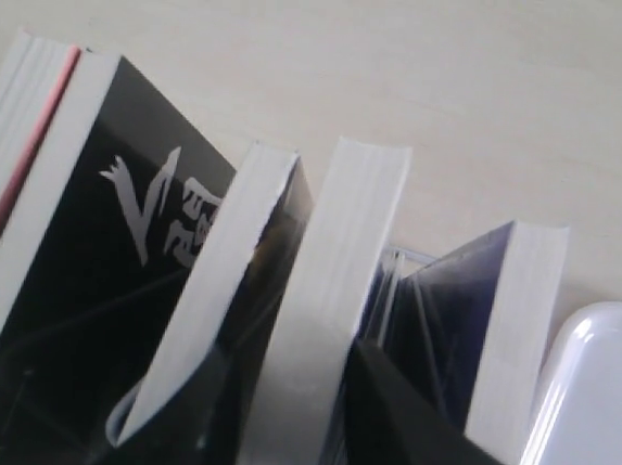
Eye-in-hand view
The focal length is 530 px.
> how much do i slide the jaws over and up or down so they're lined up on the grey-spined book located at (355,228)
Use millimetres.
13 mm to the right, then 33 mm up
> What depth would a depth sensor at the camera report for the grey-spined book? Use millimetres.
115 mm
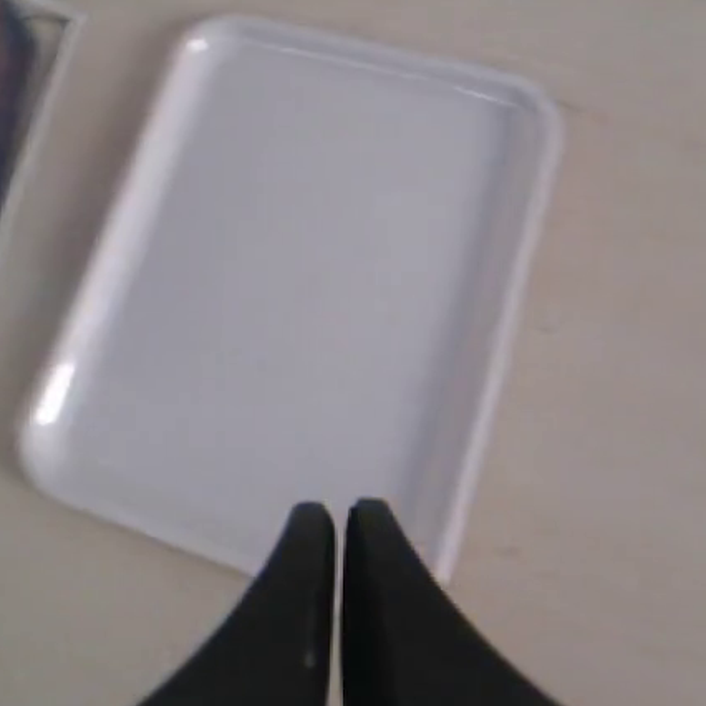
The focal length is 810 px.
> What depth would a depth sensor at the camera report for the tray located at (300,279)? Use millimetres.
386 mm
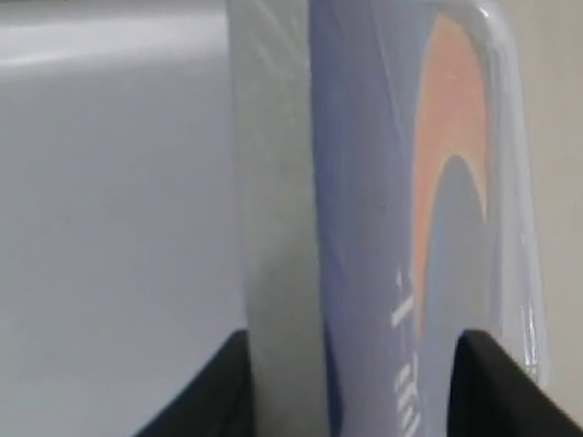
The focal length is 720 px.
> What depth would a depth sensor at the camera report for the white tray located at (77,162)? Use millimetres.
210 mm
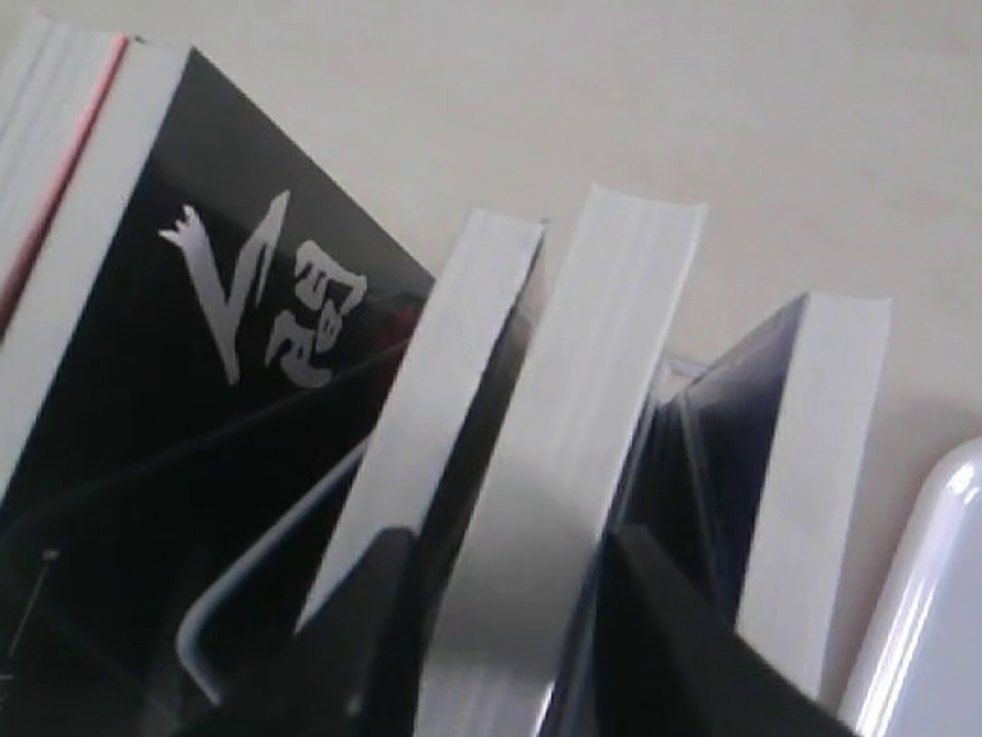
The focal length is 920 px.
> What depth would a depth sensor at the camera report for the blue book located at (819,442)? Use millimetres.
126 mm
